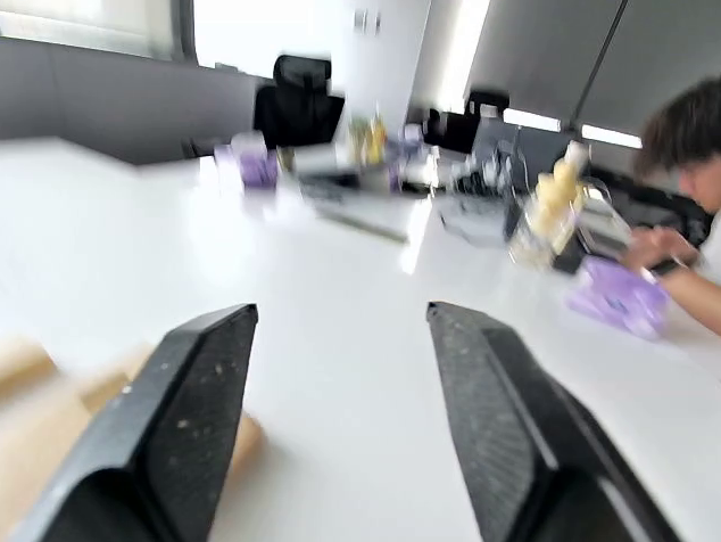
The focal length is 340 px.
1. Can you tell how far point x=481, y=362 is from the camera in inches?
2.6 inches.
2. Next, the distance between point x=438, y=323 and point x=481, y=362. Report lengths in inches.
1.1 inches.
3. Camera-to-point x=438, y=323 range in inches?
3.7 inches.
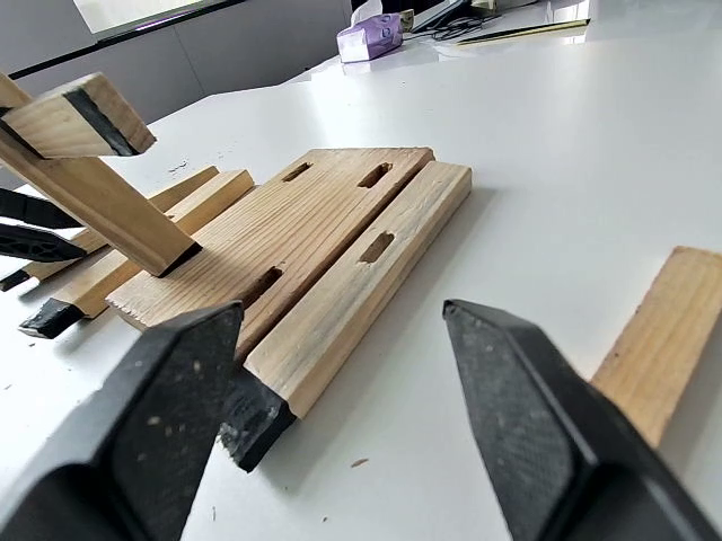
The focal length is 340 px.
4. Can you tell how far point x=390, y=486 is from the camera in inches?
4.4 inches.
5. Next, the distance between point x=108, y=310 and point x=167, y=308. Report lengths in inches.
3.7 inches.
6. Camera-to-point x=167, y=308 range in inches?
7.3 inches.
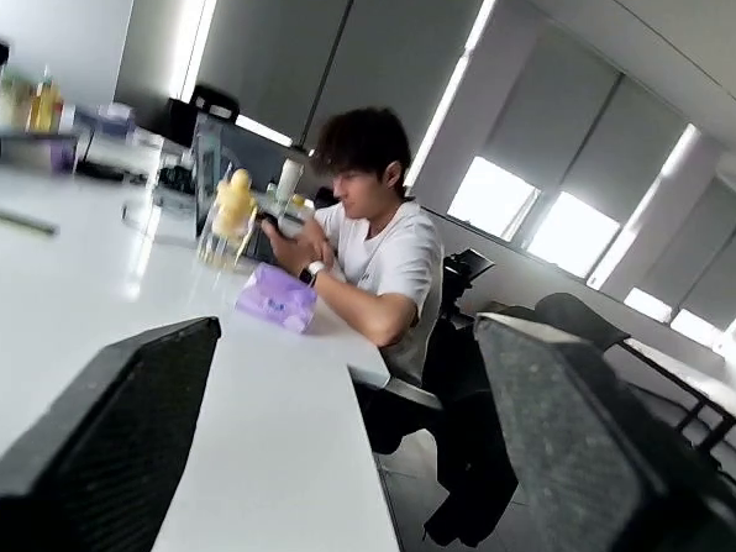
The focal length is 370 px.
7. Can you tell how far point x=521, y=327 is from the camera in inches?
3.2 inches.
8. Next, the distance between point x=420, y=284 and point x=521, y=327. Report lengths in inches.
25.3 inches.
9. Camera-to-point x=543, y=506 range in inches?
2.6 inches.
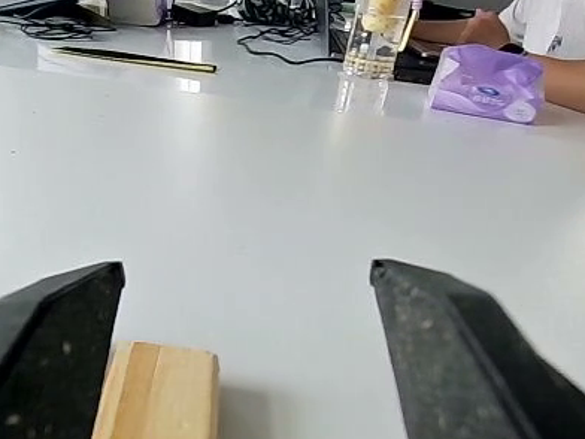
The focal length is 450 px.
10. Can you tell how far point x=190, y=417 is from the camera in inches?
4.9 inches.
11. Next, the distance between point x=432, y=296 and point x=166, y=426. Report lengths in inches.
3.4 inches.
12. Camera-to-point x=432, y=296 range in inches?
3.0 inches.
